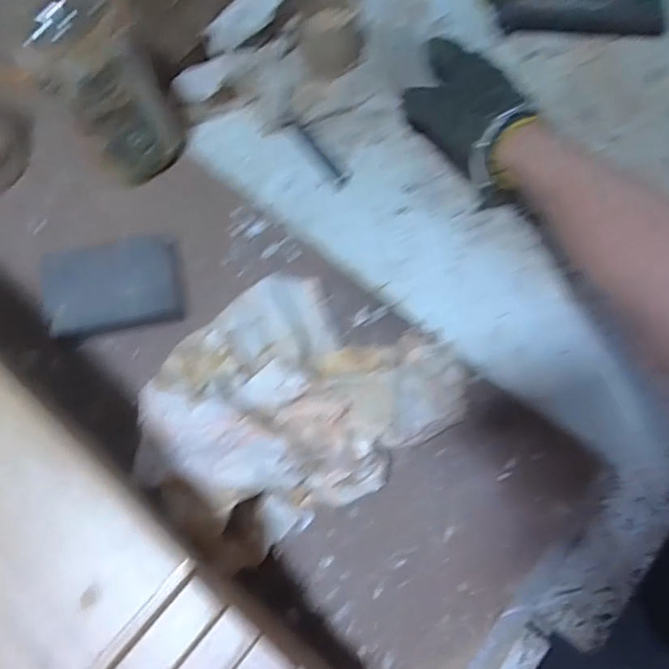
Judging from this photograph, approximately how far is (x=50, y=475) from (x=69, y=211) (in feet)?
0.954

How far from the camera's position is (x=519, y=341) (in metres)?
0.444

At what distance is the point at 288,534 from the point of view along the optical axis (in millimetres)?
367

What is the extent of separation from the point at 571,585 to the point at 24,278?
483mm

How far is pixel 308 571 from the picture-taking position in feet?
1.225

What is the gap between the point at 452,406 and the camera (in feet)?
1.267

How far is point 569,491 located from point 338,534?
0.177 m

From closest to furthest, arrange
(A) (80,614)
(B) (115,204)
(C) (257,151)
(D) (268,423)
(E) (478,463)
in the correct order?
(A) (80,614) → (D) (268,423) → (E) (478,463) → (B) (115,204) → (C) (257,151)

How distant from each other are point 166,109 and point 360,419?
1.059 ft

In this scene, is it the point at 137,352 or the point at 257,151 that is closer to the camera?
the point at 137,352

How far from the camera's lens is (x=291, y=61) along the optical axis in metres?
0.509

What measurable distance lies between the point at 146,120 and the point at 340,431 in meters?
0.294

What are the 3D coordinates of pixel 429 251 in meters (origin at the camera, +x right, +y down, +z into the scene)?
(0.085, -0.074, 0.474)

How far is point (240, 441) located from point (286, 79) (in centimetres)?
35.7

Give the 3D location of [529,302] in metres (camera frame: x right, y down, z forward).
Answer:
(0.166, -0.027, 0.454)

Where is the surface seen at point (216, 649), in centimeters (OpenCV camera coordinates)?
(-5.5, 14.6, 24.6)

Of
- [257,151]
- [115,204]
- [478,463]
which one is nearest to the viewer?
[478,463]

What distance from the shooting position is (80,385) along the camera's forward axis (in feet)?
1.320

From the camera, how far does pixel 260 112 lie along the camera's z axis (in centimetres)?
51.1

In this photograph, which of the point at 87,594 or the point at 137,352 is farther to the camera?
the point at 137,352

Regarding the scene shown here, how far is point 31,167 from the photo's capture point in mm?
477

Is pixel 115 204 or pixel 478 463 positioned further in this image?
pixel 115 204

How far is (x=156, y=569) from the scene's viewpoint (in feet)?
0.754
